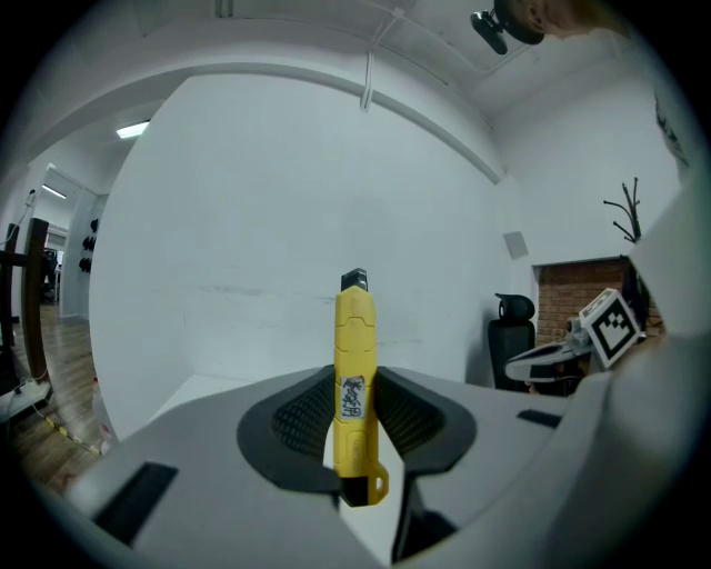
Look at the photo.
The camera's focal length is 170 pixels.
Depth check: which is nearer the camera, the spot at pixel (383, 323) or the spot at pixel (449, 375)?

The spot at pixel (383, 323).

What's the camera's distance to the spot at pixel (463, 299)? In centimeters, please. Round it.

80 cm.

Which is nearest the camera out of the spot at pixel (351, 241) and the spot at pixel (274, 296)?

The spot at pixel (274, 296).

How far into the scene is the spot at pixel (351, 235), counting from the camera? In centimeters, please. Round it.

59 cm.

What depth does the camera see the spot at pixel (417, 339) at? In centimeters, please. Round it.

68 cm.

Estimate the distance that separates the spot at pixel (463, 299) and the spot at pixel (351, 241). In centimeters, please. Round it.

67 cm.

how far apart the spot at pixel (351, 235) and the spot at pixel (449, 375)
In centimeters, please. Round it.

85 cm.

